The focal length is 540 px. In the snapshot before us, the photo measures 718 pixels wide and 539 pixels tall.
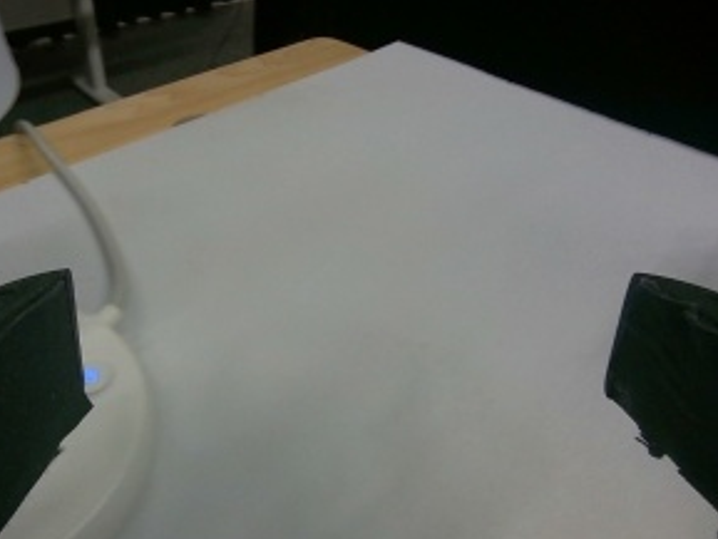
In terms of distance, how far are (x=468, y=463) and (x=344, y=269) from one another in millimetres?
119

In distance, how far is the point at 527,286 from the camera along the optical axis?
1.010 feet

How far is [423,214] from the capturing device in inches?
13.55

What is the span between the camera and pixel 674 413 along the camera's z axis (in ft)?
0.261

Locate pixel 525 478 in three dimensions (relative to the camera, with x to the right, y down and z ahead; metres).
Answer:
(0.065, 0.082, 0.220)

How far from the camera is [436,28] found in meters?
0.939

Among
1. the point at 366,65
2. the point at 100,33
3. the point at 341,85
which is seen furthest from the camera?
the point at 100,33

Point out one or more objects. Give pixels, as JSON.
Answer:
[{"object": "small blue light", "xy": [90, 378]}]

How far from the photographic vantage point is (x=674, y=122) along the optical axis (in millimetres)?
740

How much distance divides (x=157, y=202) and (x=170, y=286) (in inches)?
2.89

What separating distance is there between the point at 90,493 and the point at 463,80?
18.65 inches

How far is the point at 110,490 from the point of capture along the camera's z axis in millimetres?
159

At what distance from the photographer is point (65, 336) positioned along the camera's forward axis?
8.1 centimetres

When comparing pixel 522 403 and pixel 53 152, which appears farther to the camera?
pixel 53 152

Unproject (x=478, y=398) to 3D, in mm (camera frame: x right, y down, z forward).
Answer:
(52, 57, 245)

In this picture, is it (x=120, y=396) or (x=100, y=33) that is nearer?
(x=120, y=396)

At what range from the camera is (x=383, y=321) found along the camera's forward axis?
0.270 meters

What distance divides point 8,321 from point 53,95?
168.8 centimetres
